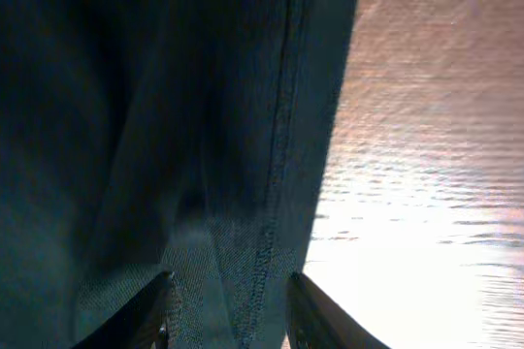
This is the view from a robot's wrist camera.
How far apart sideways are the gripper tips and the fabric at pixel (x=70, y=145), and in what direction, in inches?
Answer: left: 2.3 in
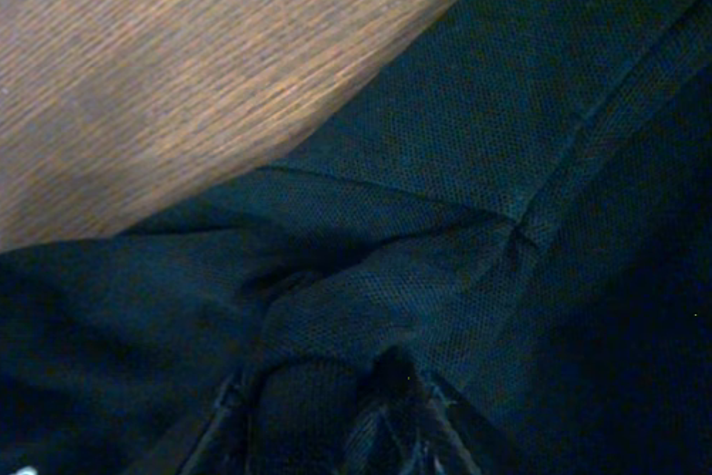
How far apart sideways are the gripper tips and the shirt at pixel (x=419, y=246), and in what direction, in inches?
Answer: right: 0.8 in
